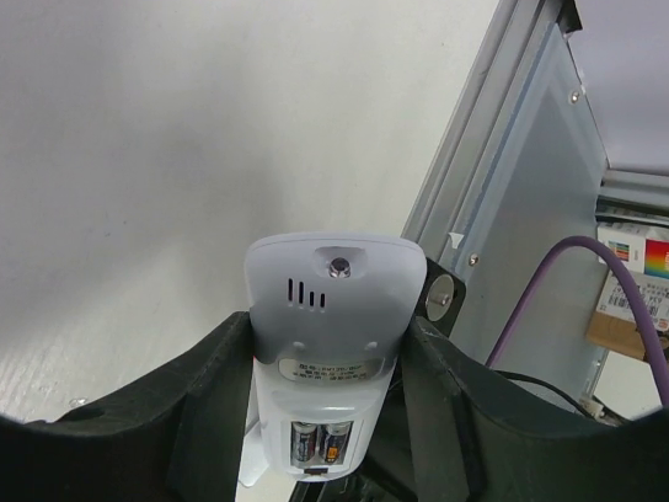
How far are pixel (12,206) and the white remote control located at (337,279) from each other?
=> About 94 mm.
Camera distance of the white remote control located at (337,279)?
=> About 118 mm.
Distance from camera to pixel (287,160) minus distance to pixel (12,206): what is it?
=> About 64 mm.
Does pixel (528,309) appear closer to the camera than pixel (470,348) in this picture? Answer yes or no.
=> No.
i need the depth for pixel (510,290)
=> About 381 mm.
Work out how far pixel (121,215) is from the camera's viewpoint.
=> About 156 mm.
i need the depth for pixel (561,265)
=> About 448 mm.
